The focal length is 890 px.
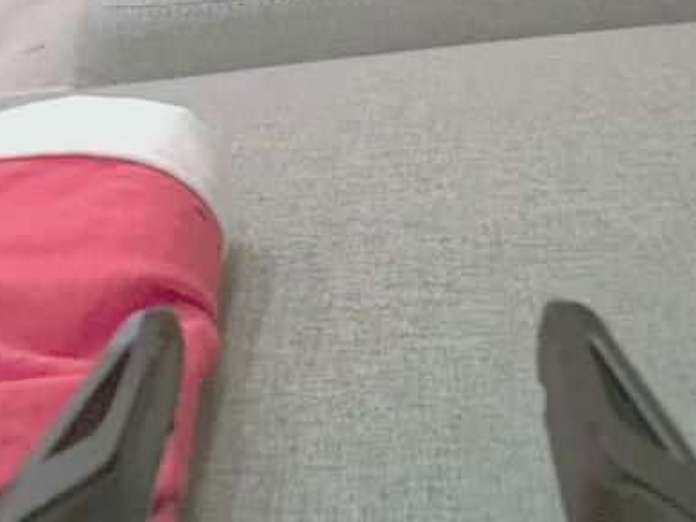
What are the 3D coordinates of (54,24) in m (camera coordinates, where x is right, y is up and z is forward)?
(-0.484, 0.391, 1.461)

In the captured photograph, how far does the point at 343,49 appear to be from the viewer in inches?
20.69

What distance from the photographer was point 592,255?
0.692ft

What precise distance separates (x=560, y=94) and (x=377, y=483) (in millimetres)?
169

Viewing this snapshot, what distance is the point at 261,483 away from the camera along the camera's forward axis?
0.170m

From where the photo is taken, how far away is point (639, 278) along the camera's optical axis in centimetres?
20.2

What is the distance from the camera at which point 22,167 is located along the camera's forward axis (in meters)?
0.205

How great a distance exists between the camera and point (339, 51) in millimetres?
528

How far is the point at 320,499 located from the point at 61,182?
0.302ft

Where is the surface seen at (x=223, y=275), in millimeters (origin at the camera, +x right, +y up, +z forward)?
(-32, -4, 224)

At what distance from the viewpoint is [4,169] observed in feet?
0.675

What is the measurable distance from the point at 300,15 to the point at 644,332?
0.385 metres

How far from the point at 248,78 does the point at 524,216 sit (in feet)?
0.512

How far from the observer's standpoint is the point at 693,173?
0.235 metres

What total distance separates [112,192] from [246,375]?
50 mm

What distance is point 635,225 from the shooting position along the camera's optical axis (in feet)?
0.717

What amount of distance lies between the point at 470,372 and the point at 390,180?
0.268ft

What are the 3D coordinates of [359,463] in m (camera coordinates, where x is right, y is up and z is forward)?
(0.002, -0.039, 0.170)
